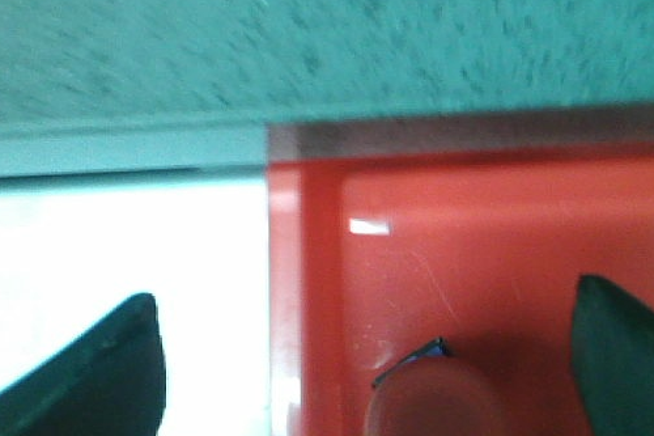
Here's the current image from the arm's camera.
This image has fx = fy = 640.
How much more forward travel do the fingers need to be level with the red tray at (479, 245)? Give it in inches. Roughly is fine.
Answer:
About 5 inches along the axis.
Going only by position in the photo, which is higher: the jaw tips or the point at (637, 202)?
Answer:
The point at (637, 202) is higher in the photo.
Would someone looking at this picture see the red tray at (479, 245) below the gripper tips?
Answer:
No.
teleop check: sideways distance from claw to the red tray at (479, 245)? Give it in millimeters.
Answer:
Around 41 millimeters to the right.
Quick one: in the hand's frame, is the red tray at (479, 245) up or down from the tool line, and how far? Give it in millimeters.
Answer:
The gripper should go 46 millimeters down.
